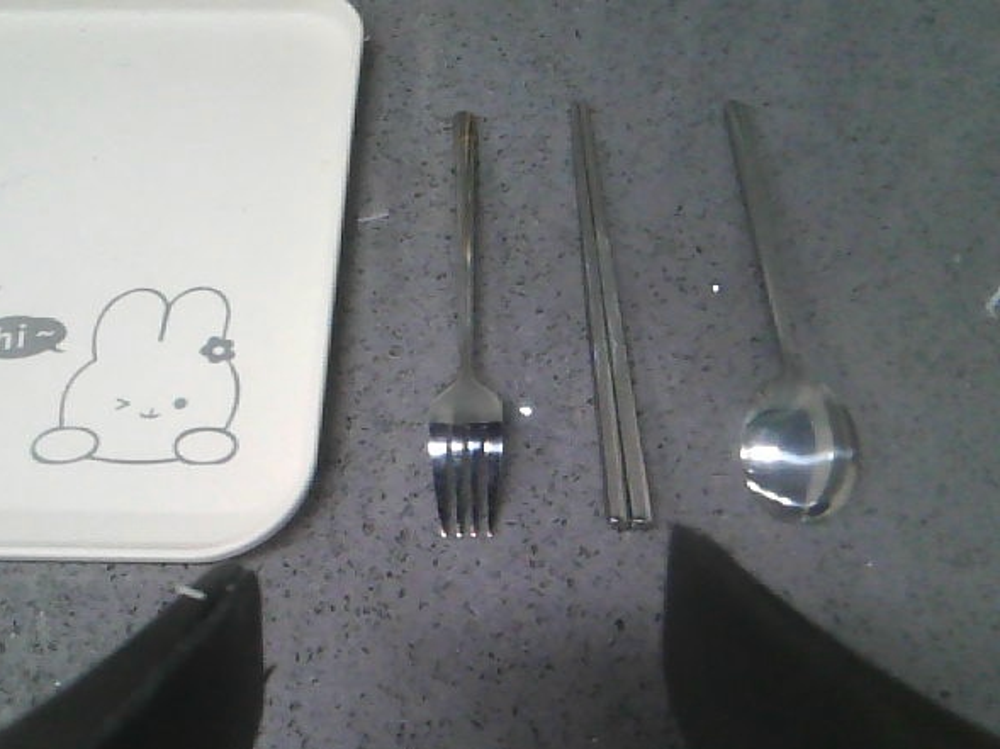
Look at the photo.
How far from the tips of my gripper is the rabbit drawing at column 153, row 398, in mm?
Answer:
201mm
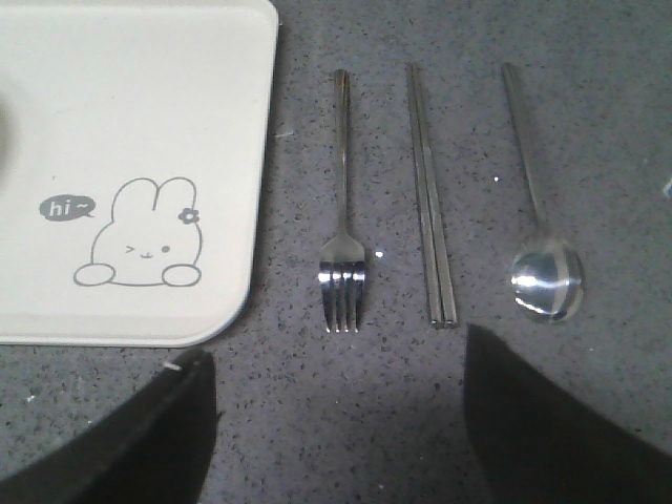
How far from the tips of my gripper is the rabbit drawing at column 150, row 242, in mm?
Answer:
203mm
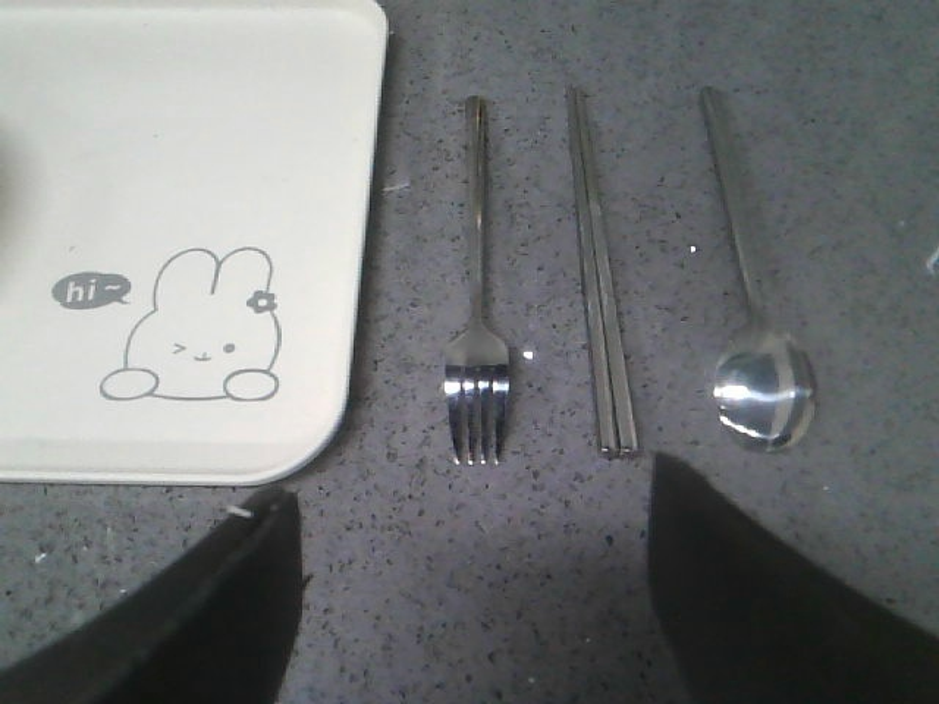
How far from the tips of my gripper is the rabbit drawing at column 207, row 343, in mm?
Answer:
200mm
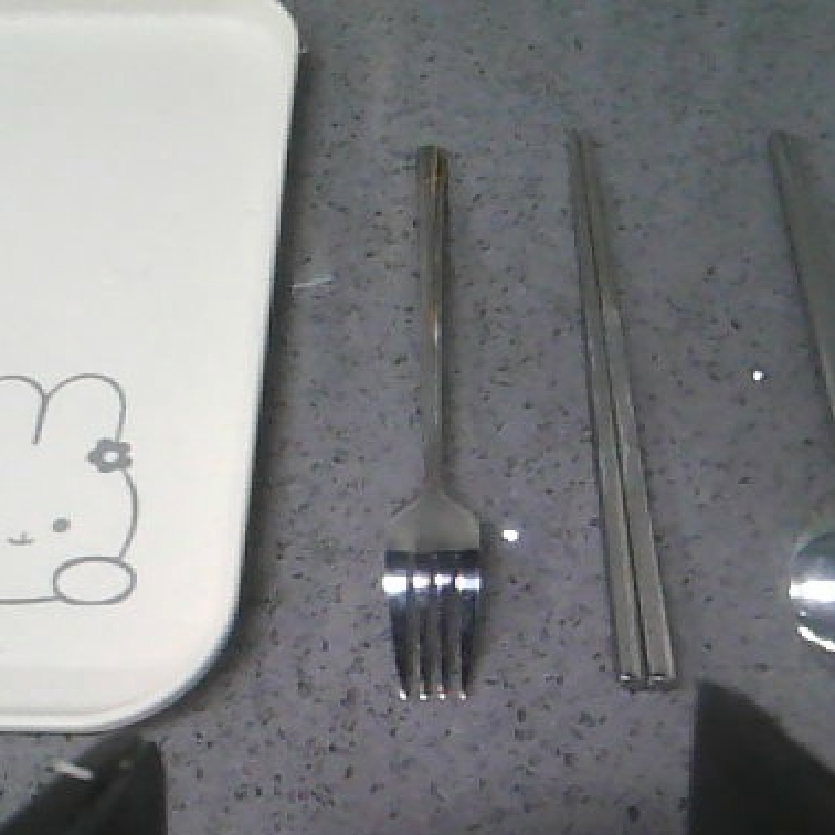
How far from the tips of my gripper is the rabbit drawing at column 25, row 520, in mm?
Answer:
201mm
